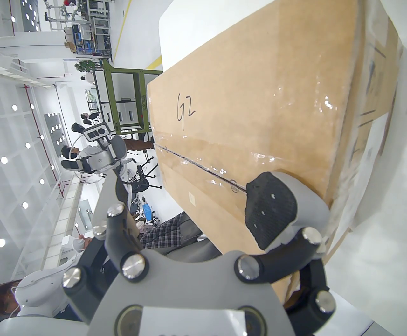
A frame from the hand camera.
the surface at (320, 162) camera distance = 7.1cm
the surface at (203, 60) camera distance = 13.2cm
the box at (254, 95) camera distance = 9.6cm
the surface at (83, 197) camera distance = 516.7cm
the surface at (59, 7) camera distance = 340.6cm
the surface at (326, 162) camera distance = 6.8cm
